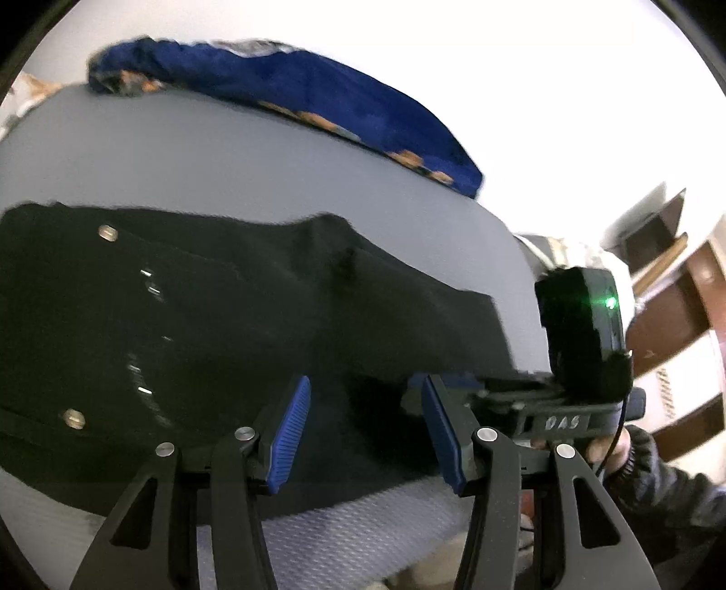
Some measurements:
Given the spot at pixel (383, 163) and the spot at pixel (169, 367), return the one farther from the camera.
=> The spot at pixel (383, 163) is deeper.
Which of the spot at pixel (207, 321) and the spot at pixel (407, 349) is at the greater distance from the camera?
=> The spot at pixel (407, 349) is farther.
Say the depth of the spot at pixel (442, 199).
=> Somewhere near 515 mm.
